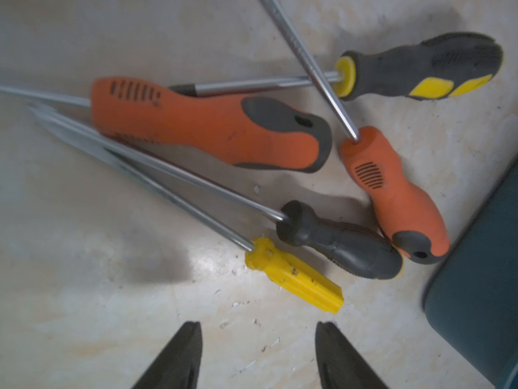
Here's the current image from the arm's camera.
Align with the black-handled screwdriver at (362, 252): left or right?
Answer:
right
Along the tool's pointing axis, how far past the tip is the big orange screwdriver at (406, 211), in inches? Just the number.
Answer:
1.5
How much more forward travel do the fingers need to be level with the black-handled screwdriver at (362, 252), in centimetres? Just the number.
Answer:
3.0
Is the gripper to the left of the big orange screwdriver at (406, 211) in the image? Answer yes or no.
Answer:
yes
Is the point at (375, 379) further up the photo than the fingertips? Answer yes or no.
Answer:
no
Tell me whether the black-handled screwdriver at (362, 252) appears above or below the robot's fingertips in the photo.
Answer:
above
